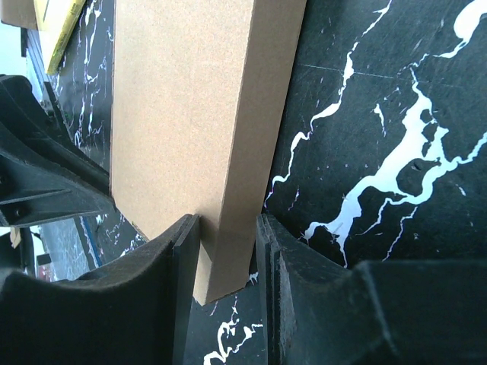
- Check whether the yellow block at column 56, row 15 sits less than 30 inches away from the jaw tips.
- Yes
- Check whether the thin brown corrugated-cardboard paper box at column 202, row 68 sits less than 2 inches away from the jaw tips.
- No
